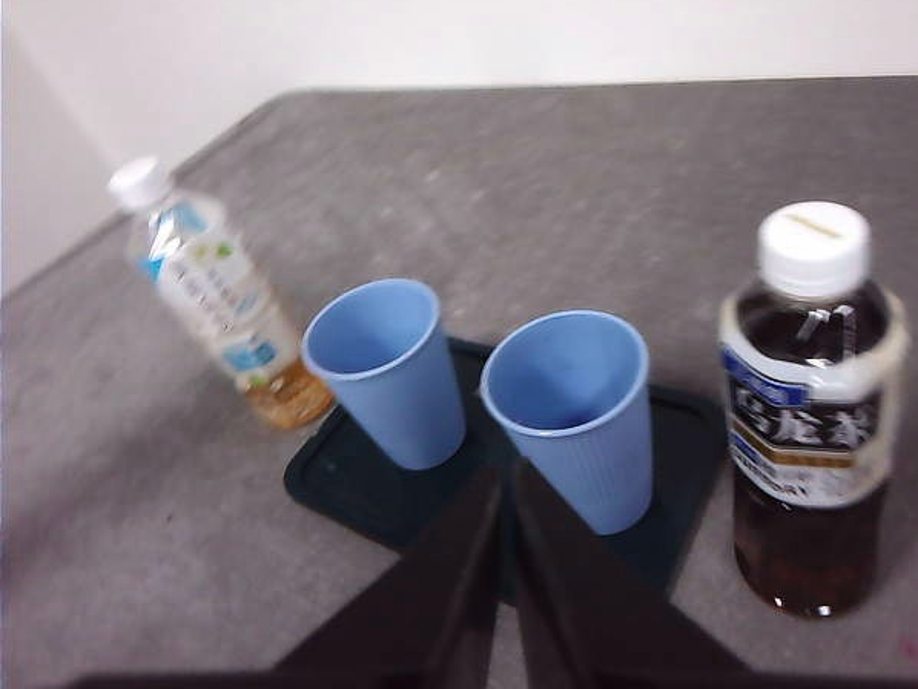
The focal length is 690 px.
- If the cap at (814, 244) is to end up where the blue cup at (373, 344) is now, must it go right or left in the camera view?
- Left
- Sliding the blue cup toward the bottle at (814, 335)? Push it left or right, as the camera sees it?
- Right
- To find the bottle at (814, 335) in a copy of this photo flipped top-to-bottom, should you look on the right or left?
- Right
